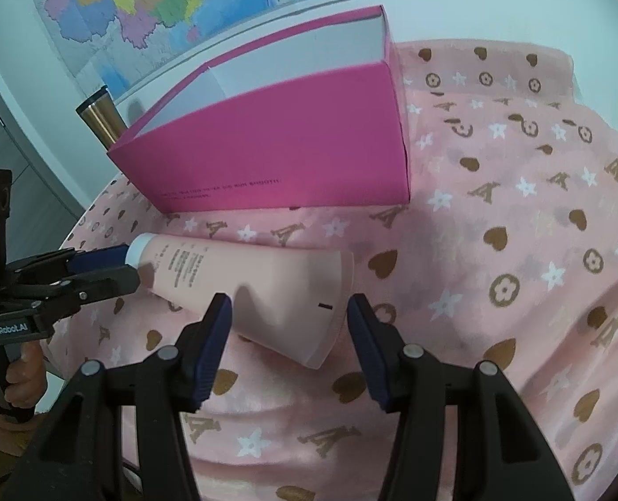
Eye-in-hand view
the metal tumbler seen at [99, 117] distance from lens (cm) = 37.4
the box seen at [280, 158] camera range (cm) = 17.7
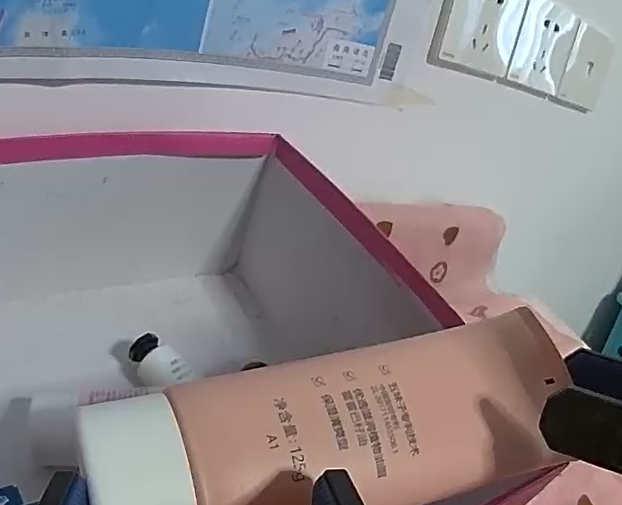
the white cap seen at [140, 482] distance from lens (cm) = 10.6
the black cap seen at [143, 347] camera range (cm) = 27.1
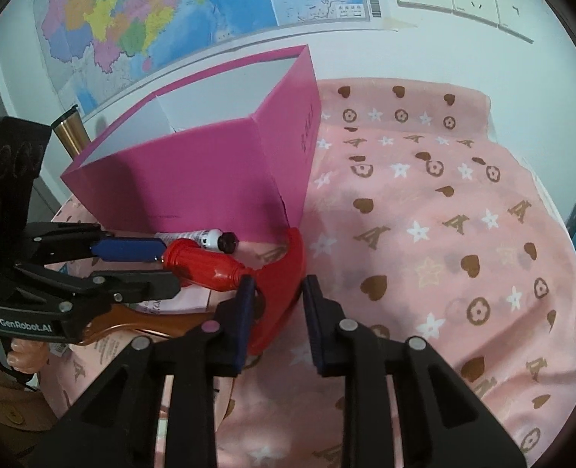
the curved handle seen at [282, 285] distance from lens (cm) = 11.5
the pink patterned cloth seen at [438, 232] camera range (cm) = 15.2
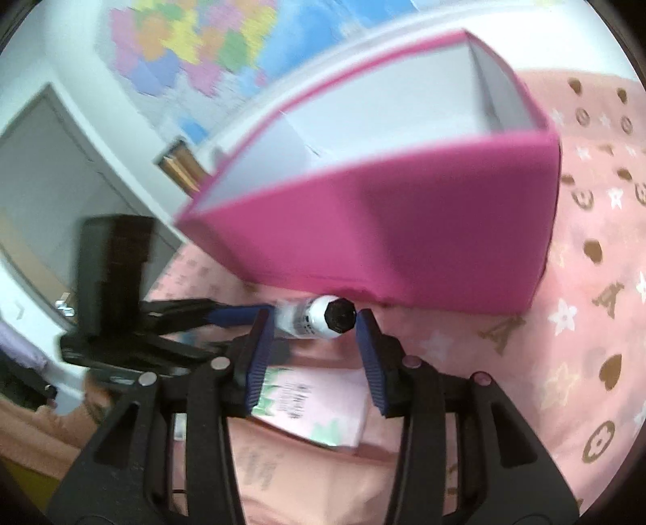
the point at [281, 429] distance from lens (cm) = 11.8
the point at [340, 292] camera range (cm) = 17.2
